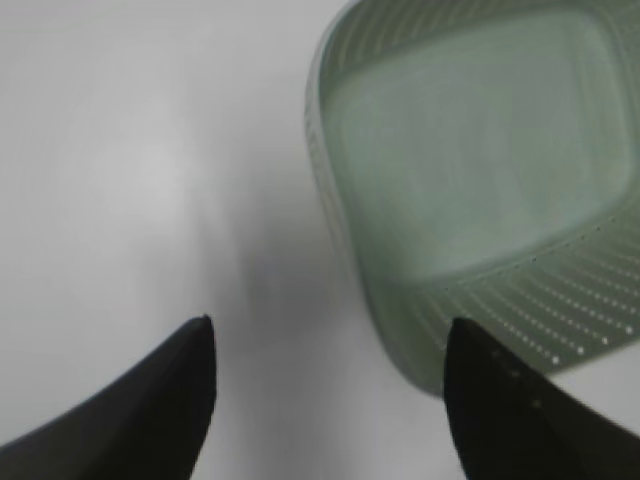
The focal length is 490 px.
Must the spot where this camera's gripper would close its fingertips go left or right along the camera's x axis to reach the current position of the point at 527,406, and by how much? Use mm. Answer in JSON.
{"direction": "right", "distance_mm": 31}

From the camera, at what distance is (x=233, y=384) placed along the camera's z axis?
0.254m

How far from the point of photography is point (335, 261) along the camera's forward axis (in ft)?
0.846

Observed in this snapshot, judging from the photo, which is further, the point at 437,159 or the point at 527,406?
the point at 437,159

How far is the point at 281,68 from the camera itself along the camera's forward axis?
24.1 cm

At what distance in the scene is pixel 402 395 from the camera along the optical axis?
275mm

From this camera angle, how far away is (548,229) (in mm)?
282

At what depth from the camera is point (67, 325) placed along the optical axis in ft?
0.766

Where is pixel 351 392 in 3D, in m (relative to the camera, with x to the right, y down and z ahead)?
(0.017, 0.092, 0.268)

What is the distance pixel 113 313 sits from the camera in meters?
0.237

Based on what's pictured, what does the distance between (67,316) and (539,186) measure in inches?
10.02

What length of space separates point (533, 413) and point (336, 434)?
21.0cm

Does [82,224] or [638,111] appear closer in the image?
[82,224]

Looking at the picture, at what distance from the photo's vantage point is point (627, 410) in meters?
0.308

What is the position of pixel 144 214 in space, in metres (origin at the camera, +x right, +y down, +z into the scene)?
(-0.084, -0.004, 0.235)

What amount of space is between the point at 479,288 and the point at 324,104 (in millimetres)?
131

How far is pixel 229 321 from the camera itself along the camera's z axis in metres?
0.249

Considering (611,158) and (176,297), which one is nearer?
(176,297)

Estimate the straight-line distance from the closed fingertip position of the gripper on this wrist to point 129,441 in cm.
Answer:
5.7

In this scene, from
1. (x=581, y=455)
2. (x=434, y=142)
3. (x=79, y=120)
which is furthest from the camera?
(x=434, y=142)

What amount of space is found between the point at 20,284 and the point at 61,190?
47 millimetres

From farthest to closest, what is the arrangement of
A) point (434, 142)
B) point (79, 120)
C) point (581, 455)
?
point (434, 142), point (79, 120), point (581, 455)

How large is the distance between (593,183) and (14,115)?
0.300 m

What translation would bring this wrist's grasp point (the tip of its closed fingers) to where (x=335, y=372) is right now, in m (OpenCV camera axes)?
(0.006, 0.048, 0.145)

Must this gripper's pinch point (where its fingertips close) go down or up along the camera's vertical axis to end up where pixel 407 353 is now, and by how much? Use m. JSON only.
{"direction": "down", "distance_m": 0.038}

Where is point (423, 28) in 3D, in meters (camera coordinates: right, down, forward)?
(0.053, -0.100, 0.254)

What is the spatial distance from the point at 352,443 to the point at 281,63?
0.204 metres
